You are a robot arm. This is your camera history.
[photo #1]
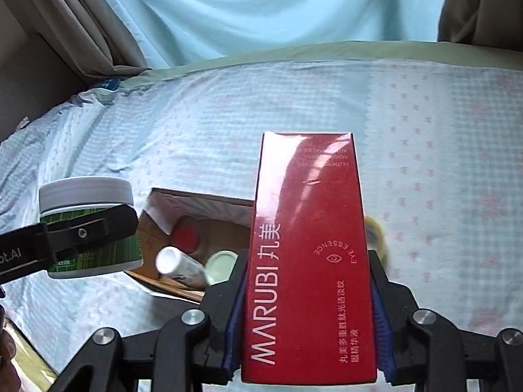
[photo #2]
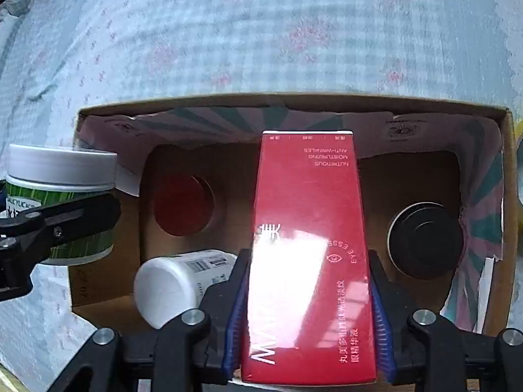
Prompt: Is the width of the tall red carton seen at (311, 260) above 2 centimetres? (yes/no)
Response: yes

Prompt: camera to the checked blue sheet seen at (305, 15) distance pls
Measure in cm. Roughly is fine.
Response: It's 27 centimetres away.

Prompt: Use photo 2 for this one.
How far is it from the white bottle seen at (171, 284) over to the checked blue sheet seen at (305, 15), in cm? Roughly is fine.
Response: Somewhere around 27 centimetres.

